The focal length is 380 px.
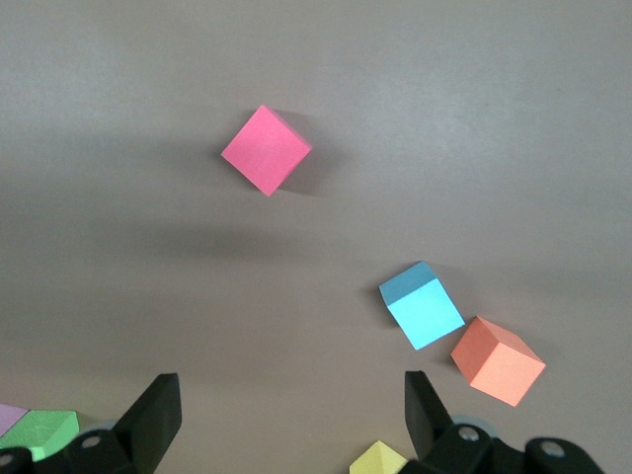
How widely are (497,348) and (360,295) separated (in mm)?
154

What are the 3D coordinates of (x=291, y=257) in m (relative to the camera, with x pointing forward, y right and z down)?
(0.439, -0.030, 0.021)

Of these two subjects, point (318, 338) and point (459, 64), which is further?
point (318, 338)

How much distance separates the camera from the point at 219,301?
1.491ft

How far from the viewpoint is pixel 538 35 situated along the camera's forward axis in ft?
1.229

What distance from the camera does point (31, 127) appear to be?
1.342ft

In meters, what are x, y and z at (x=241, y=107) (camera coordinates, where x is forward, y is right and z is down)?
(0.399, -0.080, -0.137)

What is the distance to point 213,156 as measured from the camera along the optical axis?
1.352ft

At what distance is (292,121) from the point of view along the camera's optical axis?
1.317 feet

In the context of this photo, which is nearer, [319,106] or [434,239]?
[319,106]

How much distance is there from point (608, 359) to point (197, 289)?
506 millimetres

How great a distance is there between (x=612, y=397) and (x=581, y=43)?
41.9 centimetres

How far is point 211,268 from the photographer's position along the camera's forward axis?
17.48 inches

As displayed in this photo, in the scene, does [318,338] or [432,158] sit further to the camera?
[318,338]

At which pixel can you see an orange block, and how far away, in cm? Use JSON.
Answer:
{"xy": [497, 360], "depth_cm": 39.8}

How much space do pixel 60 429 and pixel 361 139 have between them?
1.654 feet

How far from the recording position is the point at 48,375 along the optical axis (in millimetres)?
487

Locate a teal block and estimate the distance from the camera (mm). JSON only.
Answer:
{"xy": [422, 306], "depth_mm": 388}

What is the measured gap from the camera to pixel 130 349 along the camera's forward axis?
47.4 cm
